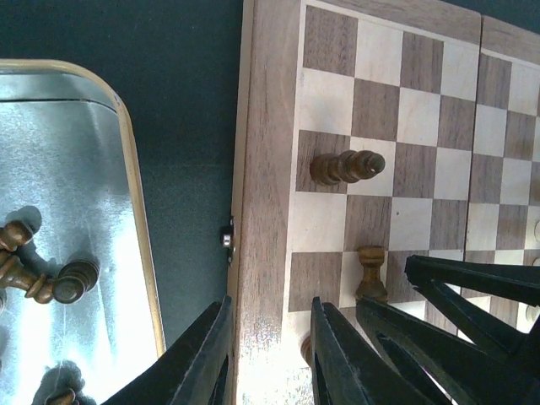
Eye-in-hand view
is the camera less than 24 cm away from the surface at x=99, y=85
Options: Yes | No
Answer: Yes
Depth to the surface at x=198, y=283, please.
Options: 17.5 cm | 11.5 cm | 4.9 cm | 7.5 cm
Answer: 17.5 cm
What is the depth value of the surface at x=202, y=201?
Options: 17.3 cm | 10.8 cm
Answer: 17.3 cm
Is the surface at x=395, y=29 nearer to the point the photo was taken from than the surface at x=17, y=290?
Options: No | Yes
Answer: No
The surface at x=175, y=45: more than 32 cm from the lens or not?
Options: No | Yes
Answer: No
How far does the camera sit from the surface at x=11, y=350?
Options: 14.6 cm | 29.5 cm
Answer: 14.6 cm
